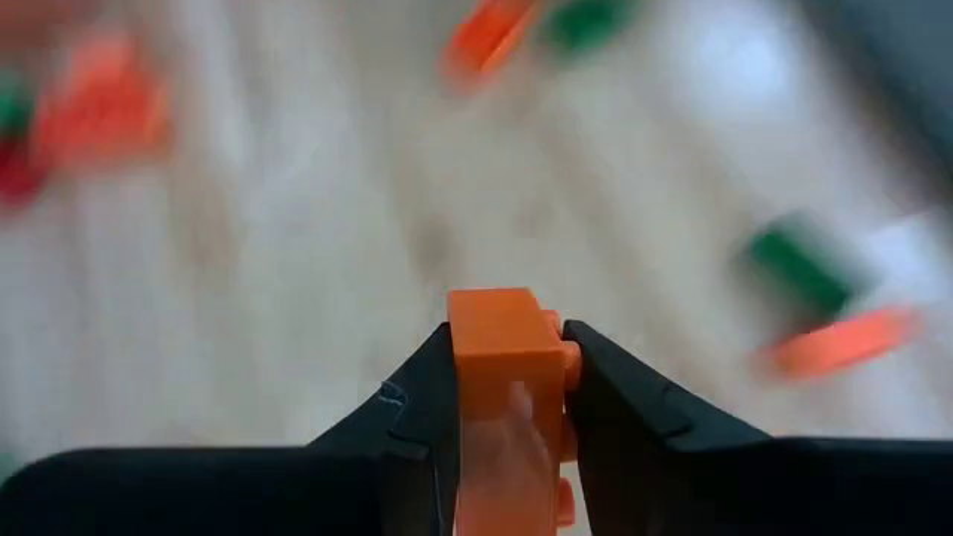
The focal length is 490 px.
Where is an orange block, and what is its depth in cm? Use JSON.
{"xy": [855, 340], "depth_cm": 26.3}
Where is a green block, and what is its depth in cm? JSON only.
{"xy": [785, 250], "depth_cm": 28.9}
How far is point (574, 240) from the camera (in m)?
0.303
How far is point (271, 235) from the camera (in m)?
0.288
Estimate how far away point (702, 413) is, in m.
0.067
